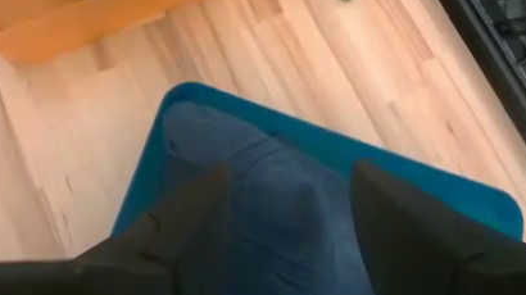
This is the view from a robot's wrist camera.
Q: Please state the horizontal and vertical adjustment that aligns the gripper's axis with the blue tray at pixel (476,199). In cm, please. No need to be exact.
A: 14 centimetres right, 11 centimetres down
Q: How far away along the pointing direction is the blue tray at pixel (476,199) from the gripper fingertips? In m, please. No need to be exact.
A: roughly 0.15 metres
